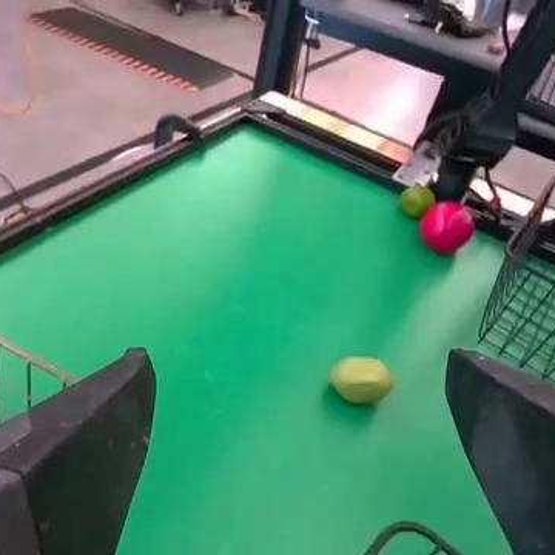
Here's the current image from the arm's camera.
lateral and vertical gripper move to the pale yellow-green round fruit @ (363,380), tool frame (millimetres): 84 to the right, 186 down
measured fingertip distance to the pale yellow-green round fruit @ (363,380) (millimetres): 366
